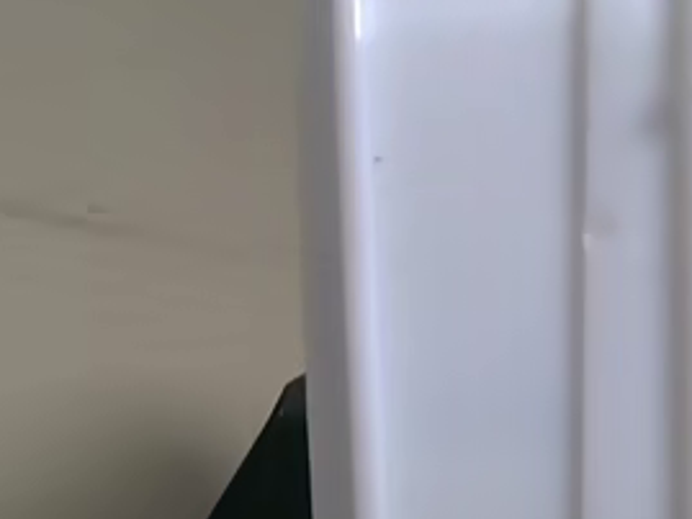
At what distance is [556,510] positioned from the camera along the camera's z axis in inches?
2.53

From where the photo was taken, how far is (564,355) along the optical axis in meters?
0.064

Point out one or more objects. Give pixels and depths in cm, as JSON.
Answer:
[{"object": "pencil case", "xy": [533, 289], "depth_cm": 6.4}]

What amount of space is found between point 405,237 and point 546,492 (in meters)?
0.019

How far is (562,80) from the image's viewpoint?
6.4 cm

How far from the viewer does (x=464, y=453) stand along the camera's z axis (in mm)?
64

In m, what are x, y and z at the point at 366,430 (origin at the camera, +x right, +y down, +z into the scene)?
(0.001, 0.011, 0.064)

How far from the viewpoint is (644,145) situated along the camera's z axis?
0.063 m

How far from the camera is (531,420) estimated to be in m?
0.064

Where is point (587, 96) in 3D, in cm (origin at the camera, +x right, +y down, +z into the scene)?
(1.5, -1.0, 6.4)

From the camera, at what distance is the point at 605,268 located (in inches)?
2.52

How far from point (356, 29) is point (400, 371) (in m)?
0.022

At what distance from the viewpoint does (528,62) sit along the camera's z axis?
6.4 centimetres

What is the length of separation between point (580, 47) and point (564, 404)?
0.89 inches
